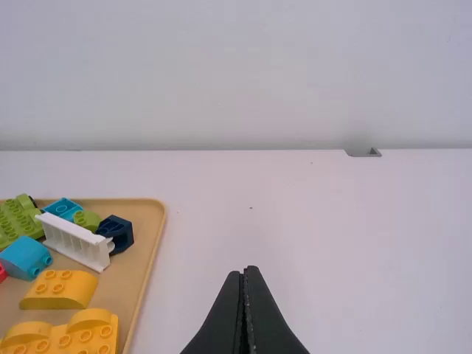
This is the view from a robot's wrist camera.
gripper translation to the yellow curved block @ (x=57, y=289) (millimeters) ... left: 181, down: 147, forward: 133
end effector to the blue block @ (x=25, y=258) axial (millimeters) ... 166
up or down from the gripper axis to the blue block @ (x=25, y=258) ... down
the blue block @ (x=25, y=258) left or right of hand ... left
